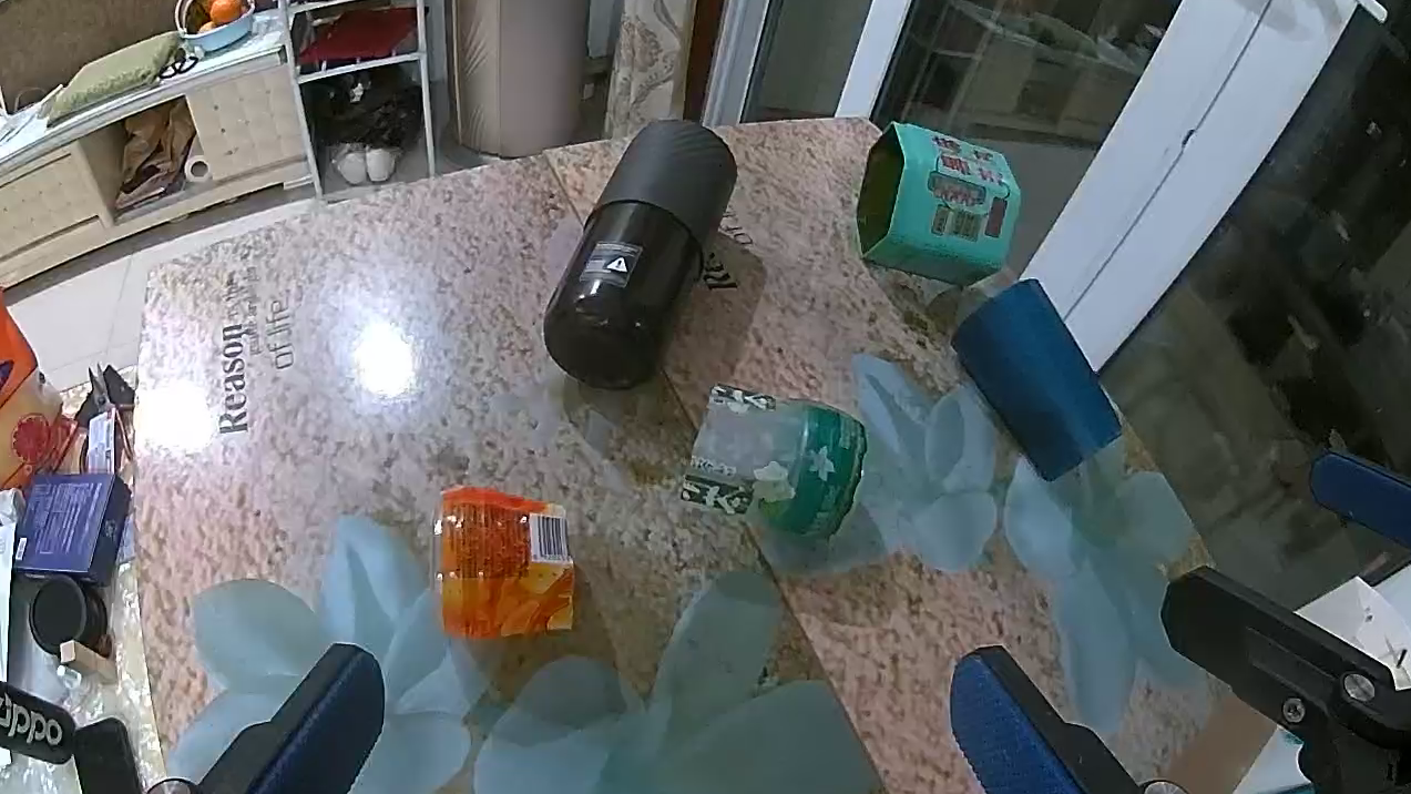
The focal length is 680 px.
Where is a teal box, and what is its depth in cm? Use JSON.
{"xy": [934, 199], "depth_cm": 40.4}
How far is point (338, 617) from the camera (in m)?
0.293
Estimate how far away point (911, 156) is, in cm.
39.8
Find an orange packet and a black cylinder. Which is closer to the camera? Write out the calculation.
Orange packet: pixel (503, 563), depth ≈ 25.8 cm
Black cylinder: pixel (657, 213), depth ≈ 36.0 cm
Comparison: 25.8 < 36.0
Closer: orange packet
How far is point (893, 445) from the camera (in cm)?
39.4
